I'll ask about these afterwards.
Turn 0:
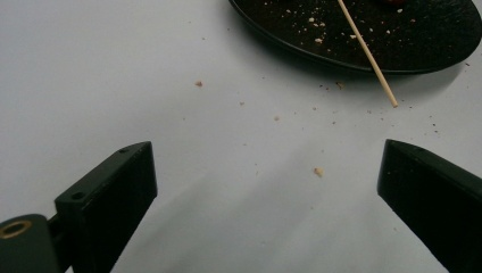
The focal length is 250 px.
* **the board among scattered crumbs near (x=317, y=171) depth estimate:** 13.5 centimeters
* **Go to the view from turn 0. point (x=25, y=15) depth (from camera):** 19.0 centimeters
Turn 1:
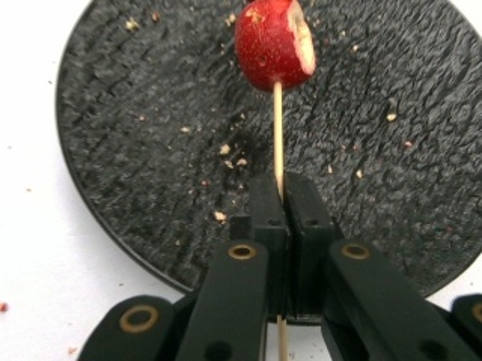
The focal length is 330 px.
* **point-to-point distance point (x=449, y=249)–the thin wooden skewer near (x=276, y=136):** 8.4 centimeters
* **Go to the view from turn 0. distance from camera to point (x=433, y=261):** 11.4 centimeters
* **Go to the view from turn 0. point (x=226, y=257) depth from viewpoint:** 10.9 centimeters
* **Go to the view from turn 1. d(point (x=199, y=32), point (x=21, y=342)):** 15.6 centimeters
